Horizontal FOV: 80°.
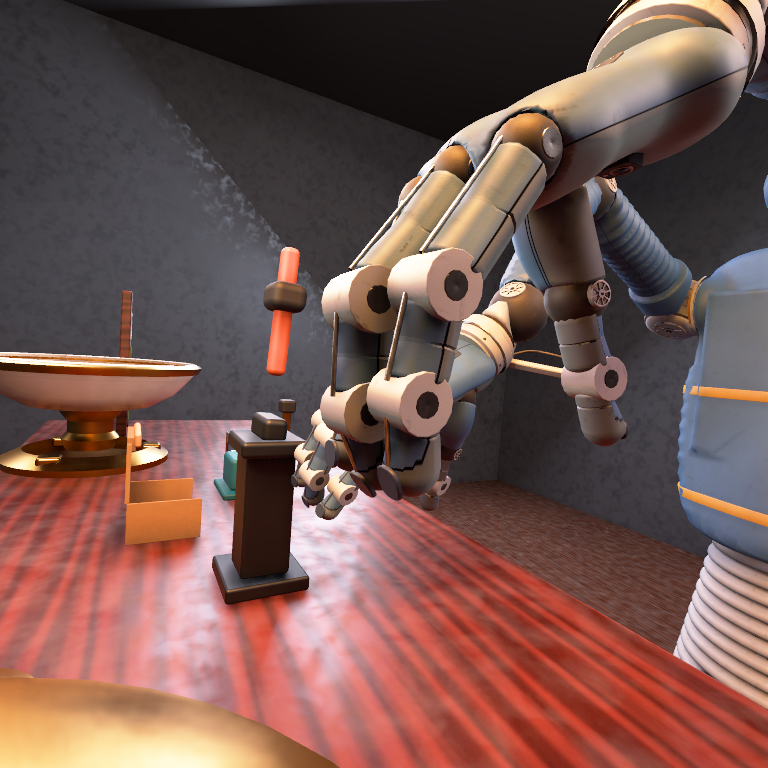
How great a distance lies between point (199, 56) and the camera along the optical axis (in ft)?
9.33

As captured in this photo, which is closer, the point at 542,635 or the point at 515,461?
the point at 542,635

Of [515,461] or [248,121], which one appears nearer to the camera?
[248,121]

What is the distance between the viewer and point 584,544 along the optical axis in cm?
285.2

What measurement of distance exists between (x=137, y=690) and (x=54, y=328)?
10.167 feet

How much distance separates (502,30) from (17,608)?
10.260ft

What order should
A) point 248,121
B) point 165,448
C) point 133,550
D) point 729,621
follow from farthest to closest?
1. point 248,121
2. point 165,448
3. point 729,621
4. point 133,550

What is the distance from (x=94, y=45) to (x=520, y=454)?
4141 mm

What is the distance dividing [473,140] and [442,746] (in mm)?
409

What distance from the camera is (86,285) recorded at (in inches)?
104.56

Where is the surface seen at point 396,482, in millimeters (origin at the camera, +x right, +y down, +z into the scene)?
(5, 36, 167)

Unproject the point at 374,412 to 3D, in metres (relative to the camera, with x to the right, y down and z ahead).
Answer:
(-0.004, 0.011, 0.175)

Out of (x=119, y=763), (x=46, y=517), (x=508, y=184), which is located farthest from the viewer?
(x=46, y=517)

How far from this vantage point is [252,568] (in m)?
0.54

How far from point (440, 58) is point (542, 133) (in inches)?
125.72

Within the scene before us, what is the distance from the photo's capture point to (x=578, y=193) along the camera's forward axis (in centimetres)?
27.0

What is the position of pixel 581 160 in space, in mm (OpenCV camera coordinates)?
(81, -91, 186)

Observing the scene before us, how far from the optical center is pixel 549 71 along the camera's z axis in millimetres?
2793

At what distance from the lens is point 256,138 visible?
3047 millimetres

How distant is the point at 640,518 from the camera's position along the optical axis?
3.13 meters

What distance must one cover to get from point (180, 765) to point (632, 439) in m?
3.61

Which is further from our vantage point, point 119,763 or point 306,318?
point 306,318

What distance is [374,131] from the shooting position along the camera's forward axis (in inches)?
136.06
